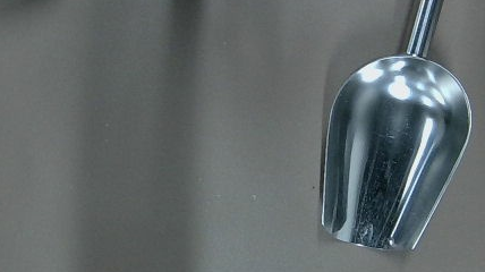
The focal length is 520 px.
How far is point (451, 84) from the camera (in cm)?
36.0
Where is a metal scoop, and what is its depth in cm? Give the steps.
Location: (399, 130)
Endpoints: (364, 66), (471, 116)
Size in the image = sqrt((471 - 364)^2 + (116 - 66)^2) = 118 px
Physical size: about 8.2 cm
Distance = focal length * physical size / size in the image = 520 * 8.2 / 118 = 36.1 cm
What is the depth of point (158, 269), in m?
0.40
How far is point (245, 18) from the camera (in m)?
0.41
